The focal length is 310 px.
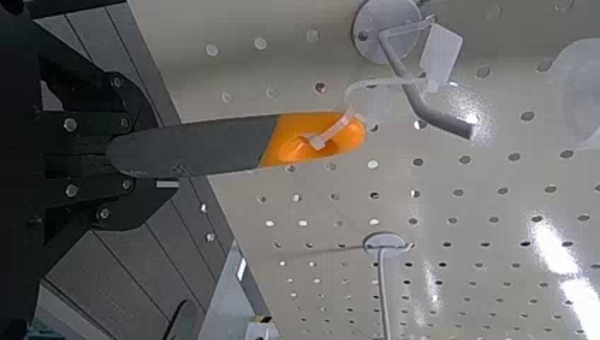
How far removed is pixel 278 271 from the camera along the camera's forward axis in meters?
0.308

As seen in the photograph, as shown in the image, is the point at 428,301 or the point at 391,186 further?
the point at 428,301

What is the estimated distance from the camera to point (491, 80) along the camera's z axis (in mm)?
164

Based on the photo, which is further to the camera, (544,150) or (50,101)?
(50,101)

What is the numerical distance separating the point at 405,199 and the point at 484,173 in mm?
54

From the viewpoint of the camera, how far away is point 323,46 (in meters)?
0.164

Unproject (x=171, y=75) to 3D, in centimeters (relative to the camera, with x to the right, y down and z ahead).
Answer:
(-7.9, -6.0, 18.6)

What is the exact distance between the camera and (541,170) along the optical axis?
196mm

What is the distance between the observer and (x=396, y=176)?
0.213 meters

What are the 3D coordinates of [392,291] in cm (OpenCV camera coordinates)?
(9.1, 11.8, 30.6)

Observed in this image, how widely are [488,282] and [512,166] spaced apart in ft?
0.447

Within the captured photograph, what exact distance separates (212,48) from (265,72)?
3.2 centimetres

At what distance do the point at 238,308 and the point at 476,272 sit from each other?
2.887 m

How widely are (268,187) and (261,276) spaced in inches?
5.04

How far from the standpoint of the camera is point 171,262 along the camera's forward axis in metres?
0.624

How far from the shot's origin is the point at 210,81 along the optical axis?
0.608 ft

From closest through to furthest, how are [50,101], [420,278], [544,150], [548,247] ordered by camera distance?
[544,150]
[548,247]
[420,278]
[50,101]

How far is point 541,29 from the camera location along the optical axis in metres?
0.146

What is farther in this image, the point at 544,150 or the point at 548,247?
the point at 548,247

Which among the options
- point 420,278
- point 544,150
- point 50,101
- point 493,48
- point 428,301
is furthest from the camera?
point 50,101

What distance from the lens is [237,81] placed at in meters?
0.183

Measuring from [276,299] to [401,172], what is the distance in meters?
0.219

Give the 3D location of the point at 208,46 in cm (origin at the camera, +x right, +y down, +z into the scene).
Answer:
(-5.2, -7.2, 17.2)
